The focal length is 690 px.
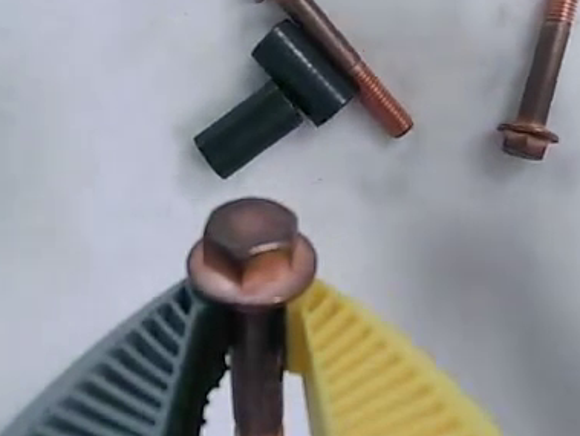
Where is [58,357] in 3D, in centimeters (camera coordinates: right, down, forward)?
(-8.7, 5.2, 26.4)

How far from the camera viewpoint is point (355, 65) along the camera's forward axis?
0.243 m

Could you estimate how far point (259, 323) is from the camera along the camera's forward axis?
118 millimetres

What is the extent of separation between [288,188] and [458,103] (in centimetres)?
6.9

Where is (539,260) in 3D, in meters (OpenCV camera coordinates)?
(0.089, 0.015, 0.249)

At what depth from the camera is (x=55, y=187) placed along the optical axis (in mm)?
257

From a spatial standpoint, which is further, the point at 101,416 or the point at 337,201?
the point at 337,201

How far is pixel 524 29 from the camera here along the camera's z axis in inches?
9.48

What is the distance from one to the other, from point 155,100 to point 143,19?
3.0 cm

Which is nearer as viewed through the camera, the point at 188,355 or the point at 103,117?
the point at 188,355

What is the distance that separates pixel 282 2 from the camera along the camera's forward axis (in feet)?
0.791

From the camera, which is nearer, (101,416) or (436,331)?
(101,416)

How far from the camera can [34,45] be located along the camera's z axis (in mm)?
251

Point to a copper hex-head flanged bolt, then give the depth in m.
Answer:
(251, 254), 0.111 m

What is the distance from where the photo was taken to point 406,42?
0.243 m

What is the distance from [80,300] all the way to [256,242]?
6.62 inches

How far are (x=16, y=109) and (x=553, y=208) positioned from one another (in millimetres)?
199

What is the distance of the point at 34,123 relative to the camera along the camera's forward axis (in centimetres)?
25.5
